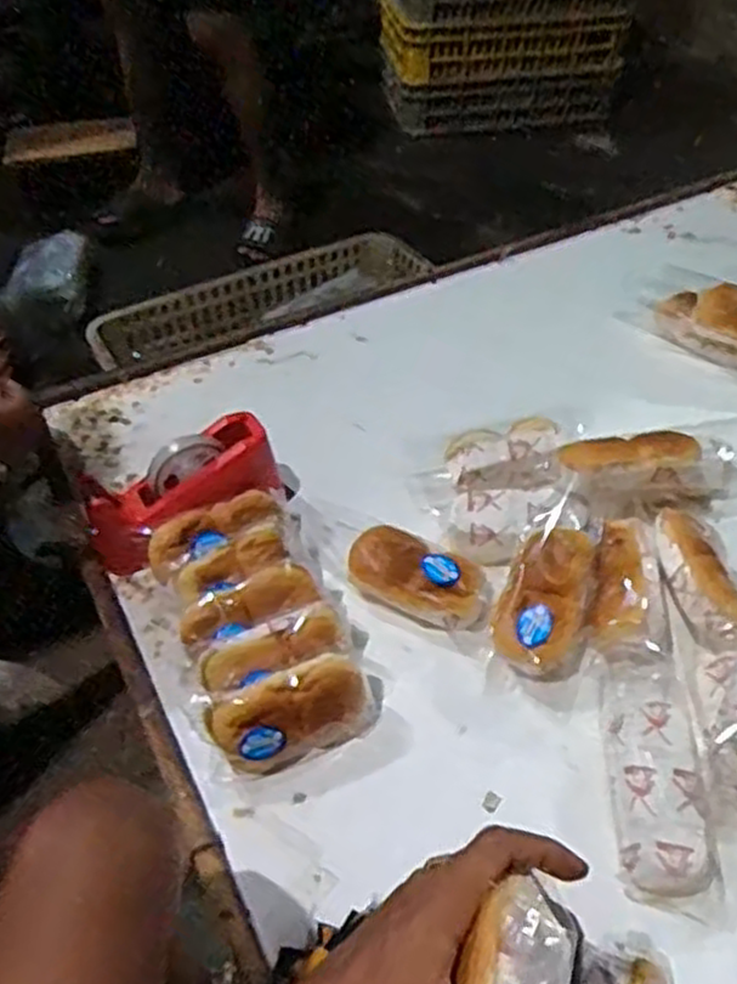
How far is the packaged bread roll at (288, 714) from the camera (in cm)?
71.3
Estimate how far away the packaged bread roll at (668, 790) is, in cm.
68.1
